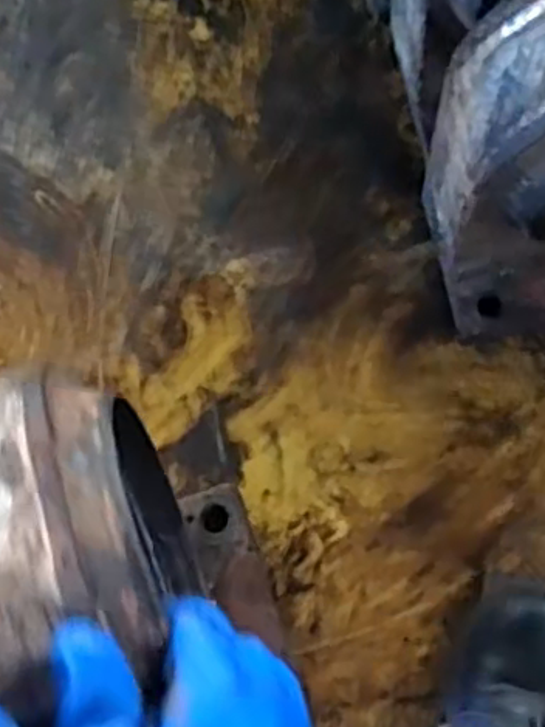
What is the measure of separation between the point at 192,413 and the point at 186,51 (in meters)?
0.31

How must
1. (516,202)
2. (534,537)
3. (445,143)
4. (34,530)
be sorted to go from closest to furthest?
(34,530), (516,202), (445,143), (534,537)

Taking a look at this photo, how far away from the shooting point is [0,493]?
0.38m

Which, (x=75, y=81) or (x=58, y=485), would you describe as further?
(x=75, y=81)

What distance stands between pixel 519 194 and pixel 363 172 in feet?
0.80

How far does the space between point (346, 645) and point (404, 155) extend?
415mm

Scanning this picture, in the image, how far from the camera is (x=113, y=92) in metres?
0.77

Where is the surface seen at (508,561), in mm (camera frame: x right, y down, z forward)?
(195, 163, 688)

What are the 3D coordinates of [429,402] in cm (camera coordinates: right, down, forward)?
(13.1, 3.2, 70.6)

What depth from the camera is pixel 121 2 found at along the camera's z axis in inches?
31.01

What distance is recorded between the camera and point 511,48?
479 mm

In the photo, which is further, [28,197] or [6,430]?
[28,197]

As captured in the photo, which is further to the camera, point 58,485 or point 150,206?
point 150,206

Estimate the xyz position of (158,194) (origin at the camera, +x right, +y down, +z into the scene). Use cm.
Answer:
(-9.3, -14.0, 75.3)

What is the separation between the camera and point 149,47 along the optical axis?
0.78 m

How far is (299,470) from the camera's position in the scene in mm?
704

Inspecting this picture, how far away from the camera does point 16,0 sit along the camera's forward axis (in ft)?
2.59

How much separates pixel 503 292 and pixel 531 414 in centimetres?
10.5

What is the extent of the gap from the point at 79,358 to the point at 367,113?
32.0cm

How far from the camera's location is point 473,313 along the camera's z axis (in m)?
0.70

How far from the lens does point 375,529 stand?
0.69 metres

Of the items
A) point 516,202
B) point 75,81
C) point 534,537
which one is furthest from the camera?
point 75,81

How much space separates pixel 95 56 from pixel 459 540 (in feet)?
1.68
